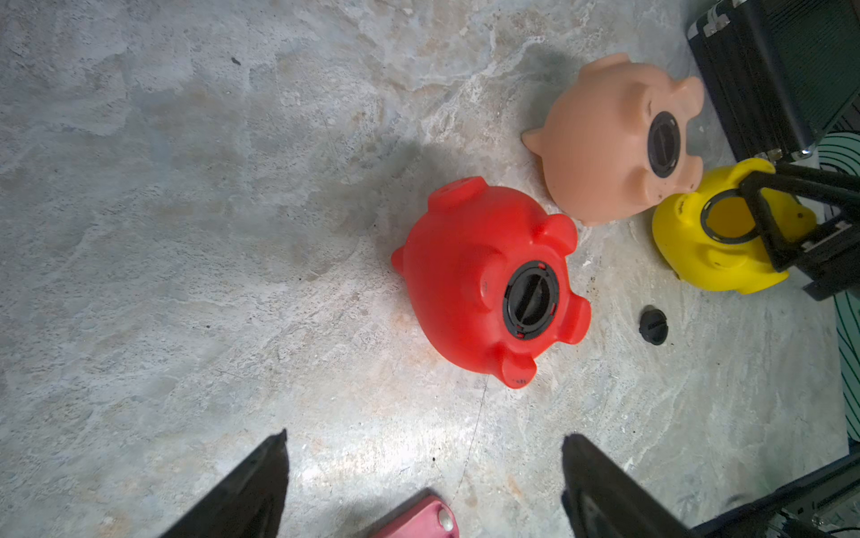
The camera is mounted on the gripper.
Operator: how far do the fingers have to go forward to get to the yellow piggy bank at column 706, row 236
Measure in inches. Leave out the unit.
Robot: 8.1
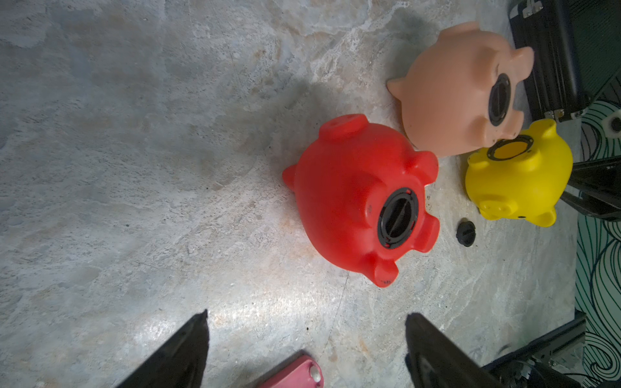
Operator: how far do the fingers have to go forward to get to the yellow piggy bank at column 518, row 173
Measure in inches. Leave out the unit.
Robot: 7.6
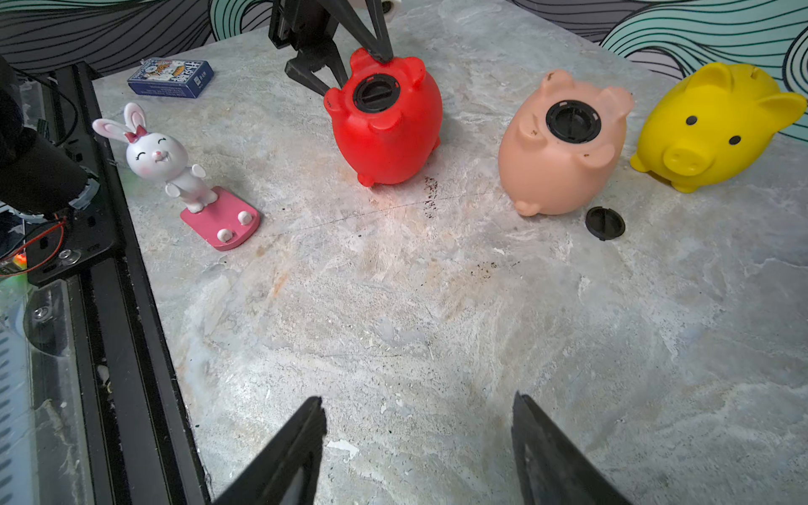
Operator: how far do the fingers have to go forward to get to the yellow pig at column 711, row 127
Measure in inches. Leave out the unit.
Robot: 8.6
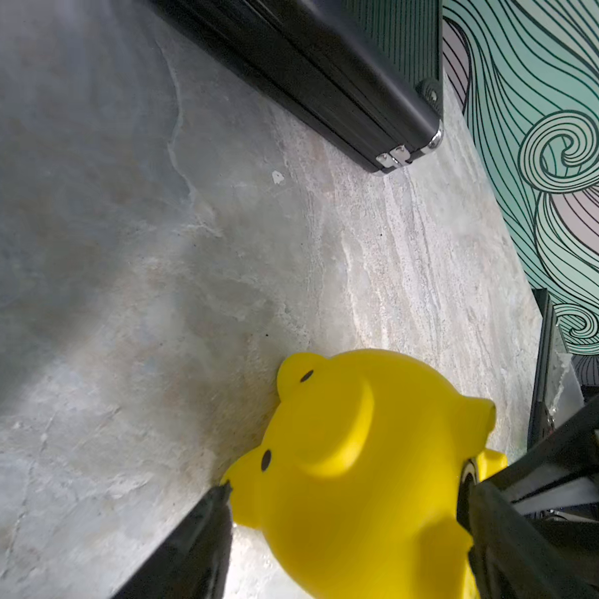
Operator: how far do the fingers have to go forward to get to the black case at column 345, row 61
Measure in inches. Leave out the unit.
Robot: 6.2
